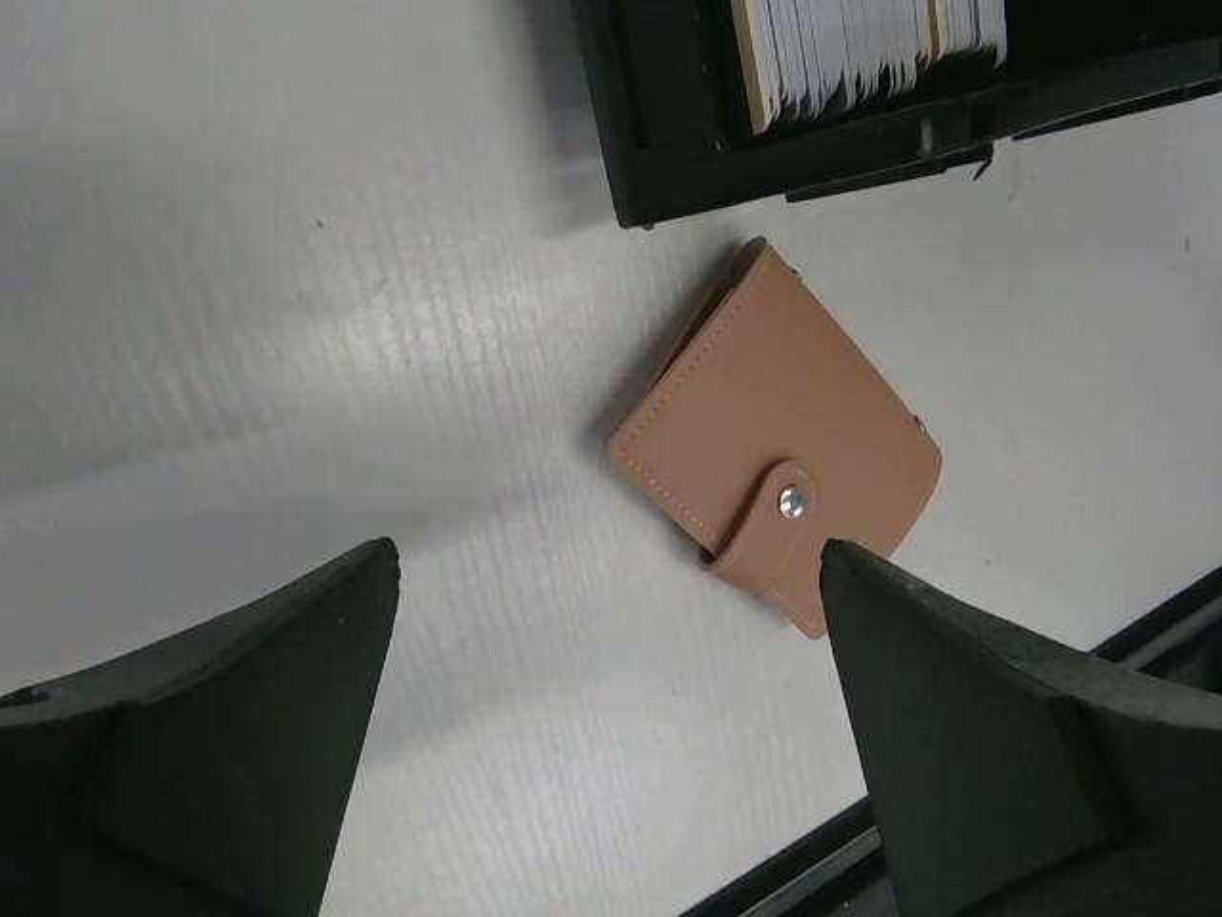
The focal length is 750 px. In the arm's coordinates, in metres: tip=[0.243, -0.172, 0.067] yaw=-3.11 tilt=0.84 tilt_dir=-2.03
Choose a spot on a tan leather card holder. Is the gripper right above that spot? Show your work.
Tan leather card holder: pixel (770, 440)
Going straight down, the gripper lands at: (511, 505)
Error right in the image ≈ 0.071 m
Error up in the image ≈ 0.015 m
Image right, in the arm's axes = (cos(yaw), sin(yaw)) = (cos(-3.11), sin(-3.11)) = (-1.000, -0.032)
Image up, in the arm's axes = (-sin(yaw), cos(yaw)) = (0.032, -1.000)
Move = error right × image right + error up × image up = 0.071 × (-1.000, -0.032) + 0.015 × (0.032, -1.000) = (-0.071, -0.017) m
Target = tip + move = (0.243, -0.172) + (-0.071, -0.017) = (0.172, -0.189) m
Length of the move = √((-0.071)² + (-0.017)²) = 0.073 m
Lined up (within 0.02 m)? 0.073 ≥ 0.02, so no
